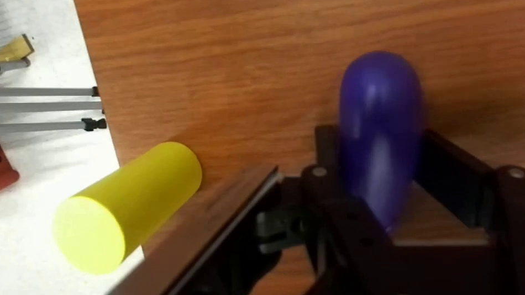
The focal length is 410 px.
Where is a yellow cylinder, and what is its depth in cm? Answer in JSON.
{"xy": [109, 217], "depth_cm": 13.9}
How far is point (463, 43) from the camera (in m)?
0.16
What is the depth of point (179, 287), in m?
0.08
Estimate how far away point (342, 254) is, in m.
0.08
